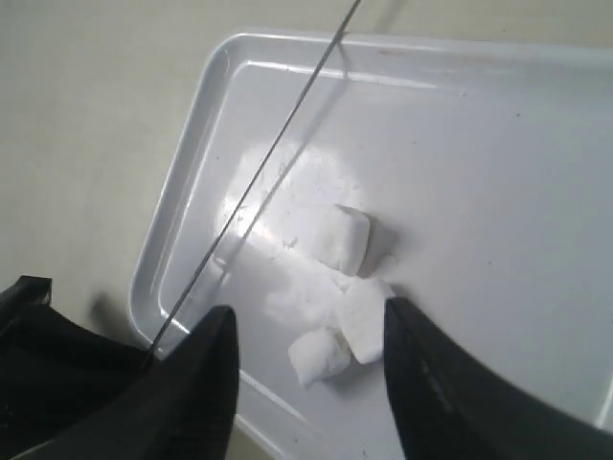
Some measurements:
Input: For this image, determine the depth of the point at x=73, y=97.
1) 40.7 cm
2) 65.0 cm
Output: 1
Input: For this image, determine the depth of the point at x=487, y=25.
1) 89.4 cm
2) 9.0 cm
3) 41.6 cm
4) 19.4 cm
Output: 4
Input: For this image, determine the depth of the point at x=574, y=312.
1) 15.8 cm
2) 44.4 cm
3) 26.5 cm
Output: 1
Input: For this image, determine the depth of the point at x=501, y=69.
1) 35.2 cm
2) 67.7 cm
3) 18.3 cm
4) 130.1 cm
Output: 3
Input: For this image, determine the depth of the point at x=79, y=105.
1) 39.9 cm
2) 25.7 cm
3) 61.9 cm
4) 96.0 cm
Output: 1
